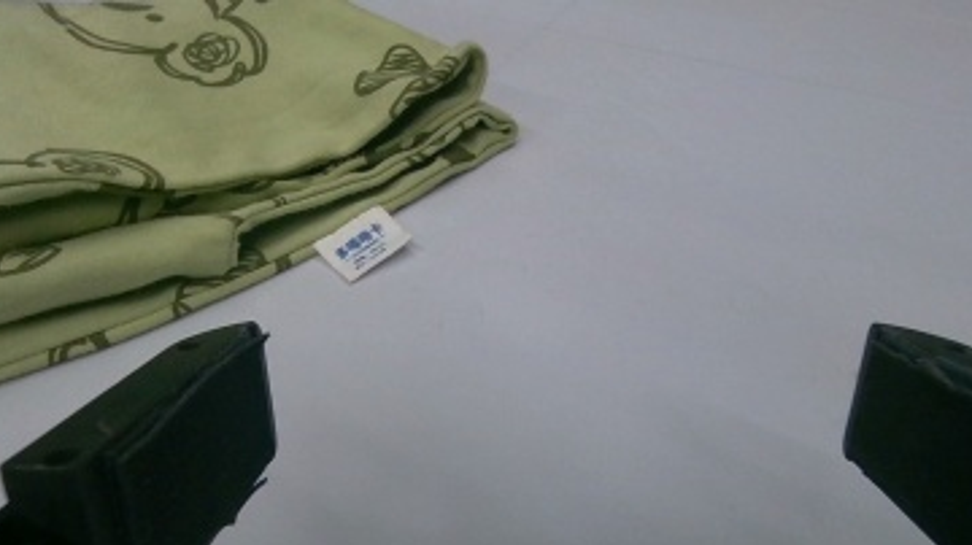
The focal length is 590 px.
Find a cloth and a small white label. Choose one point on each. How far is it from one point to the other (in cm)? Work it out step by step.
Cloth: at (168, 174), depth ≈ 17.5 cm
Small white label: at (360, 244), depth ≈ 18.9 cm
Gap in the image plane ≈ 5.8 cm
Depth gap = 18.9 - 17.5 = 1.4 cm
Straight-line distance = sqrt(gap in the image plane^2 + depth gap^2) = sqrt(5.8^2 + 1.4^2) = 6.0 cm
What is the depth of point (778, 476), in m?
0.137
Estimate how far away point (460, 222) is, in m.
0.201
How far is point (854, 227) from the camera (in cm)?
19.9
